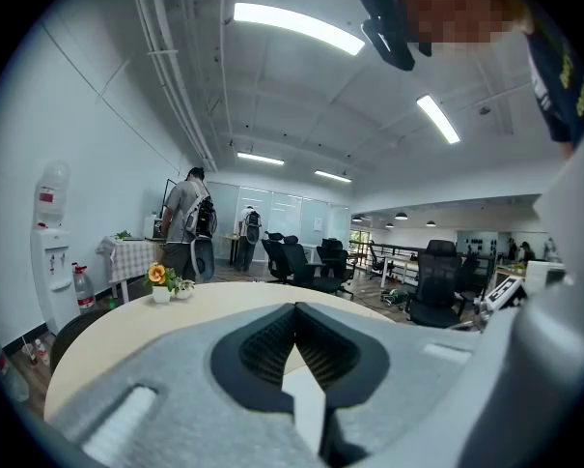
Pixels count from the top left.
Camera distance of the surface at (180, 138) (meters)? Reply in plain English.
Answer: Looking through the camera, the surface at (180, 138) is about 2.353 m away.
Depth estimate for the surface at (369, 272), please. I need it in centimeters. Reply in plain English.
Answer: The z-distance from the camera to the surface at (369, 272) is 444.0 cm.
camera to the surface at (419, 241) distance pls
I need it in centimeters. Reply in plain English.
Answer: The surface at (419, 241) lies at roughly 540.2 cm from the camera.
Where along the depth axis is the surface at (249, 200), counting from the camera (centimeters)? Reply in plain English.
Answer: Looking through the camera, the surface at (249, 200) is about 446.1 cm away.
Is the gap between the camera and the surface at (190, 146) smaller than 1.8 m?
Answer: No.
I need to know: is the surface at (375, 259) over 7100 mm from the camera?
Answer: No.
